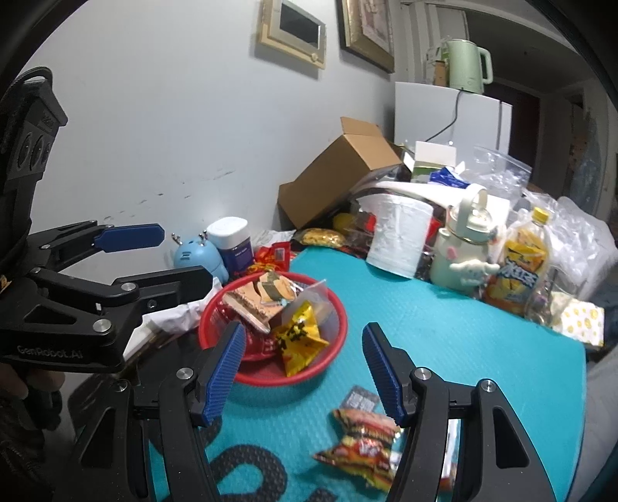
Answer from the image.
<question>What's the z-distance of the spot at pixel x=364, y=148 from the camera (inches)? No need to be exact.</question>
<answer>16 in from the camera.</answer>
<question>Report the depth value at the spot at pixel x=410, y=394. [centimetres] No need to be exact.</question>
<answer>Around 7 cm.</answer>
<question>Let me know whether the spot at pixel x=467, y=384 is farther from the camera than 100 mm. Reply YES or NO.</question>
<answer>YES</answer>
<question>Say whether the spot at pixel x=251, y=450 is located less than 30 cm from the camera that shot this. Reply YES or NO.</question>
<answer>YES</answer>
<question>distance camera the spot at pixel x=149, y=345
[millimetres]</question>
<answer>About 289 mm from the camera.</answer>
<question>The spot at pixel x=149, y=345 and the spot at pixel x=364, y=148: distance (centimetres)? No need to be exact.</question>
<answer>About 51 cm, straight-line.</answer>
